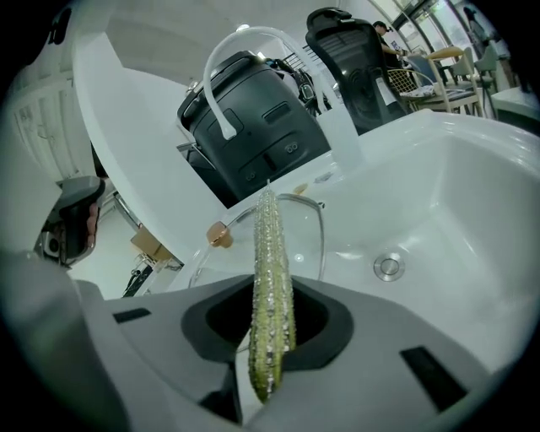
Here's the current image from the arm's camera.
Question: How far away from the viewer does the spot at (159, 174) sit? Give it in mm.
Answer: 349 millimeters

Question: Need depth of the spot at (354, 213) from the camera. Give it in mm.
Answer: 234 millimeters

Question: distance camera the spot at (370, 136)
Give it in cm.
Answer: 21.4 centimeters

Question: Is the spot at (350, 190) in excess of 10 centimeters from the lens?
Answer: yes

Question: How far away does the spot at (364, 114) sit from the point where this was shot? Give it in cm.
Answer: 50.6 centimeters

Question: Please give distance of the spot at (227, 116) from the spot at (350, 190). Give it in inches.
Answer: 22.8 inches

